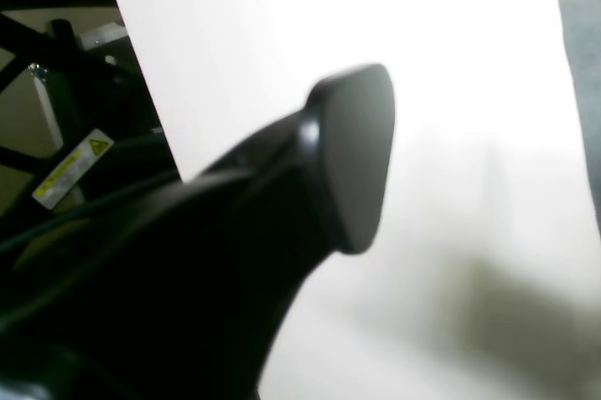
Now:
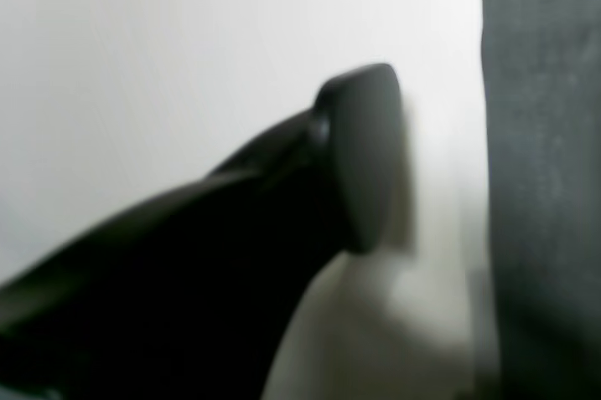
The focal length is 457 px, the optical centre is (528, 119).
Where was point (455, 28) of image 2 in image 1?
[543, 28]
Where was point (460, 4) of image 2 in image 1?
[544, 10]
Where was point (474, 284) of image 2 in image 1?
[585, 215]
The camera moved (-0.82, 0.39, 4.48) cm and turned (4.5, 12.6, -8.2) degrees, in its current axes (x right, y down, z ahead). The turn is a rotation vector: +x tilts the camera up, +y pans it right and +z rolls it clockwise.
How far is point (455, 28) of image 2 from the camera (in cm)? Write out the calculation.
In image 1: (543, 28)
Lens distortion: small
Without the rotation = (543, 28) rotated by (-4.5, -12.6, 8.2) degrees = (453, 60)
Disparity in y = 60 − 28 = 32 px
Pixels from centre = 60 − 119 = -59 px
Depth = (focal length × move down − pixels from centre × move ahead) ÷ disparity = (457 × 0.39 − (-59) × 4.48) ÷ 32 = (178.23 − (-264.32)) ÷ 32 = 442.55 ÷ 32 = 13.8 cm
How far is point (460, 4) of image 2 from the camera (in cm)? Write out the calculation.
In image 1: (544, 10)
Lens distortion: small
Without the rotation = (544, 10) rotated by (-4.5, -12.6, 8.2) degrees = (456, 42)
Disparity in y = 42 − 4 = 38 px
Pixels from centre = 42 − 119 = -77 px
Depth = (focal length × move down − pixels from centre × move ahead) ÷ disparity = (457 × 0.39 − (-77) × 4.48) ÷ 38 = (178.23 − (-344.96)) ÷ 38 = 523.19 ÷ 38 = 13.8 cm
